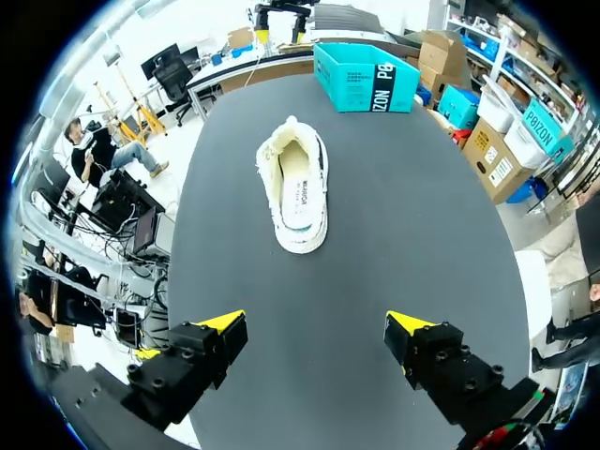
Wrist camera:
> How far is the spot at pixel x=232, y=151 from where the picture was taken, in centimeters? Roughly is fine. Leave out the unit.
39
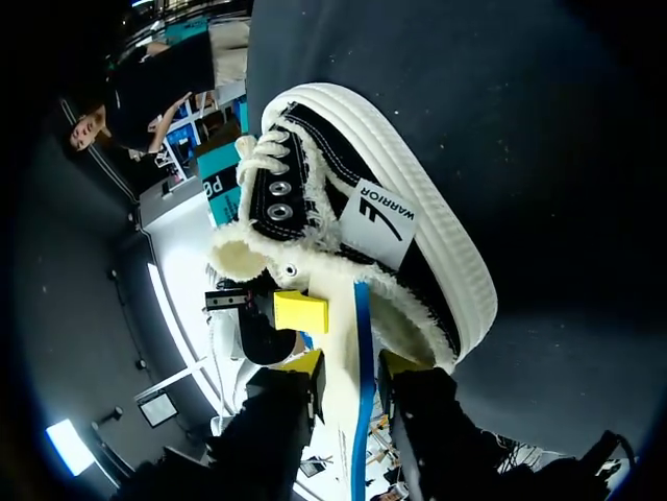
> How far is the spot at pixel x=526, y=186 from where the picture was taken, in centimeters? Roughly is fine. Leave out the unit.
7
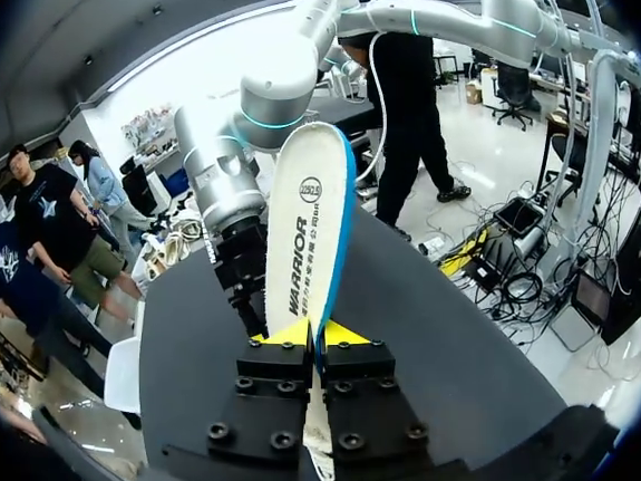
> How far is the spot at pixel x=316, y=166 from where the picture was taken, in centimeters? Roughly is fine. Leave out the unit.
11
